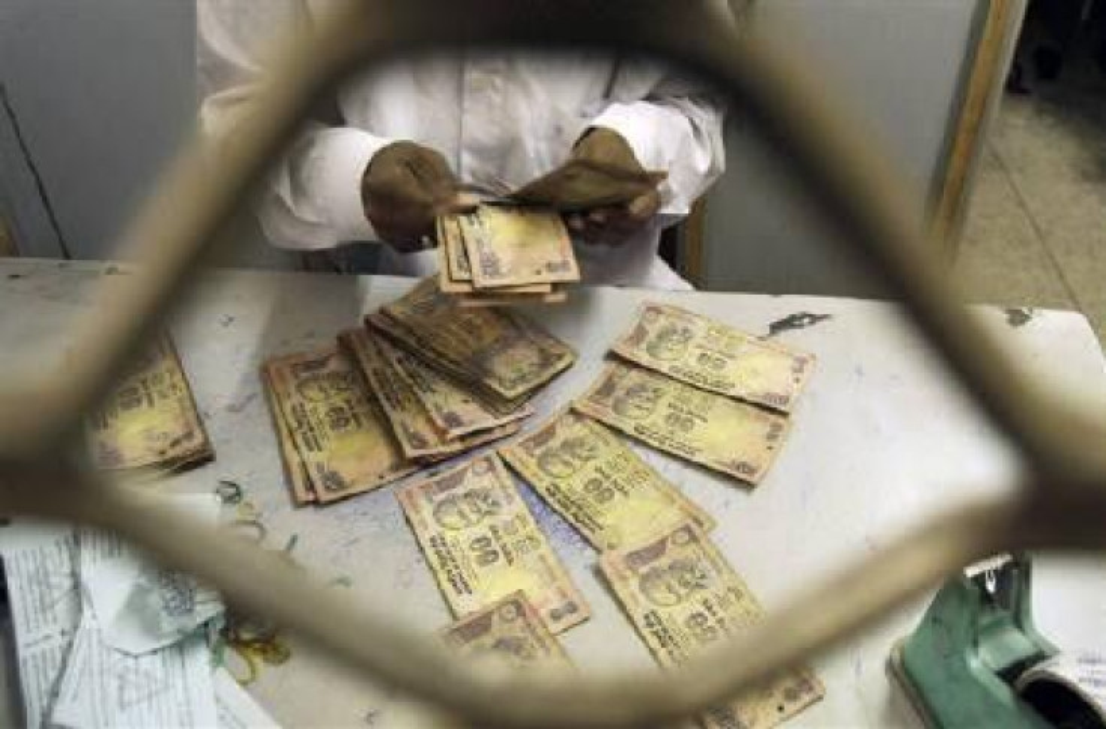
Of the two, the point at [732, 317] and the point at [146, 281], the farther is the point at [732, 317].
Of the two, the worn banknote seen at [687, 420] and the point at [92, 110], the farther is the point at [92, 110].
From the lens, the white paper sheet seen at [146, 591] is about 1.17 m away.
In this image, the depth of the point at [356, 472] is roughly 1.27 m.
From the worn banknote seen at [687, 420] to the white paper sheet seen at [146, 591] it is 0.44 m.
